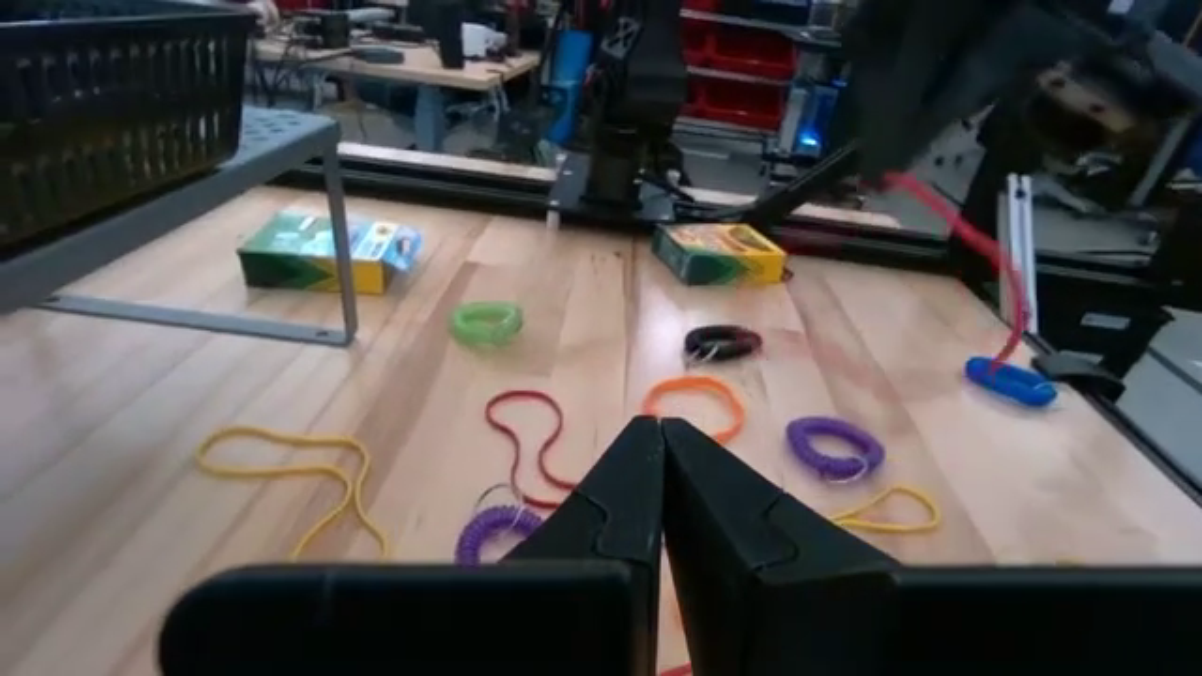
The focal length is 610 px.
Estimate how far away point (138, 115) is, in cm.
18.1
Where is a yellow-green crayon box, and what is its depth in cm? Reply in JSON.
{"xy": [286, 256], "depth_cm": 42.0}
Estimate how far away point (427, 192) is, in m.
0.610
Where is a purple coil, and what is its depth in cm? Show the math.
Location: (508, 517)
Opposite edges: (458, 549), (528, 510)
Size in the image = √((528 − 458)² + (549 − 510)²) = 80 px
Actual size ≈ 3.5 cm
Distance from the camera = focal length × actual size / size in the image = 610 × 3.5 / 80 = 26.7 cm
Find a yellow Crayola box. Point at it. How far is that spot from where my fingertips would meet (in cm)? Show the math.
Where the fingertips would meet: at (662, 450), depth ≈ 11.0 cm
Yellow Crayola box: at (716, 252), depth ≈ 51.6 cm
Ahead = object depth − fingertip depth = 51.6 − 11.0 = 40.6 cm
Right of the fingertips ≈ 8.4 cm
Down from the fingertips ≈ -9.6 cm
Distance = √(ahead² + right² + down²) = √(40.6² + 8.4² + (-9.6)²) = 42.6 cm
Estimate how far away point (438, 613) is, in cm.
3.5
